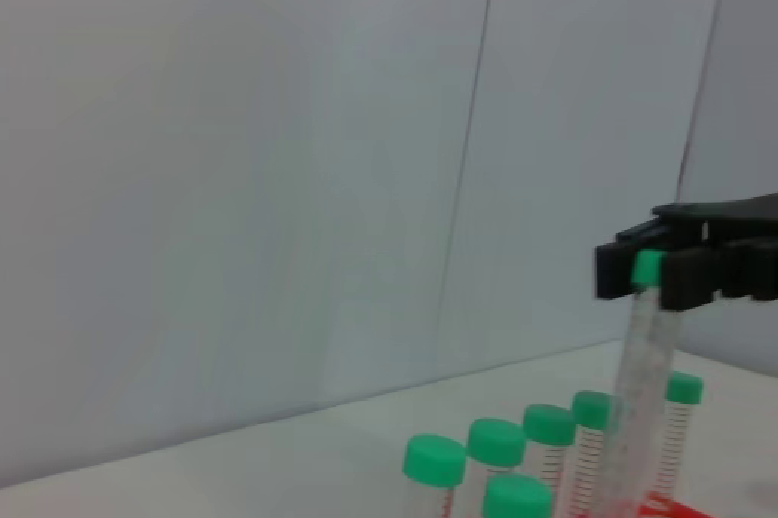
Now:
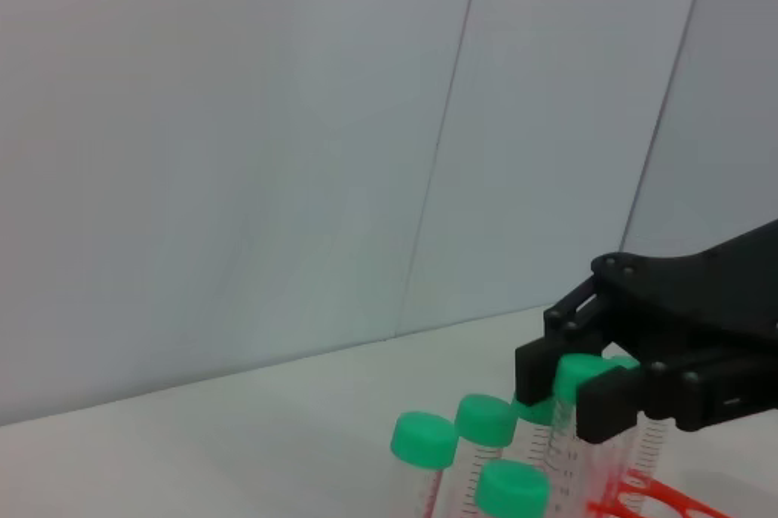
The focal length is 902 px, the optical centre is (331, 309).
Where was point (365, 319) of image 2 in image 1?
[395, 363]
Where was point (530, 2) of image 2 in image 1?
[537, 51]
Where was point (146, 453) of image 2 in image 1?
[184, 498]
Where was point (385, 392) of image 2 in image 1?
hidden
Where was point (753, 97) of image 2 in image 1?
[768, 128]
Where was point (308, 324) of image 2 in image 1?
[338, 370]
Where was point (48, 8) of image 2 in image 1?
[78, 87]
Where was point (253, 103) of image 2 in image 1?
[273, 162]
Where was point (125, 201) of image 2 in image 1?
[156, 260]
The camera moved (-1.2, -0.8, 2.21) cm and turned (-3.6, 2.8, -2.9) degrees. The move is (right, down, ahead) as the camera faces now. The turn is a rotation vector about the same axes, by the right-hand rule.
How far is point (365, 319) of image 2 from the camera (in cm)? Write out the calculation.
In image 1: (395, 363)
Lens distortion: small
With the camera's turn undone = (395, 363) rotated by (3.6, -2.8, 2.9) degrees = (349, 308)
Parallax in x = 349 - 365 = -16 px
Pixels from centre = 349 - 331 = 18 px
Depth = (focal length * move right - pixels from centre * move ahead) / parallax = (902 * (-1.2) - 18 * 2.21) / (-16) = (-1082.4 - 39.78) / (-16) = -1122.18 / (-16) = 70.1 cm
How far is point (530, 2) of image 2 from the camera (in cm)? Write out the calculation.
In image 1: (537, 51)
Lens distortion: small
With the camera's turn undone = (537, 51) rotated by (3.6, -2.8, 2.9) degrees = (509, 1)
Parallax in x = 509 - 530 = -21 px
Pixels from centre = 509 - 331 = 178 px
Depth = (focal length * move right - pixels from centre * move ahead) / parallax = (902 * (-1.2) - 178 * 2.21) / (-21) = (-1082.4 - 393.38) / (-21) = -1475.78 / (-21) = 70.3 cm
